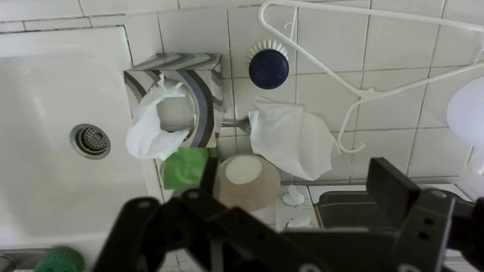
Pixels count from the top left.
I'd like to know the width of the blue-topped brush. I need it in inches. 2.3 inches
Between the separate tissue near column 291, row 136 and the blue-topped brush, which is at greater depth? the separate tissue
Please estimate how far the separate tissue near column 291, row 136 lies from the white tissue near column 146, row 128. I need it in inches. 11.5 inches
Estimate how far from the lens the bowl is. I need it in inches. 21.8 inches
